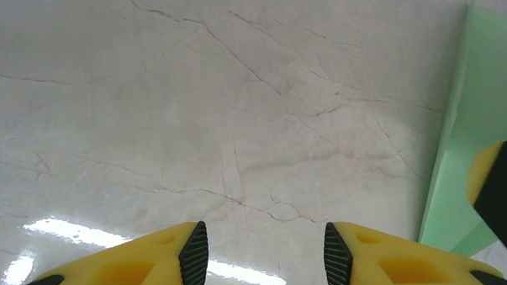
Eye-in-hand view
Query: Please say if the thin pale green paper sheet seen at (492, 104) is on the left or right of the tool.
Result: right
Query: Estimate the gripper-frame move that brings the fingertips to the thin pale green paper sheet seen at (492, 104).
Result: right 17.9 cm; down 3.2 cm; forward 16.4 cm
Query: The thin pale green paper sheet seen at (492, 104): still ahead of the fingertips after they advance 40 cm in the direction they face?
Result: no
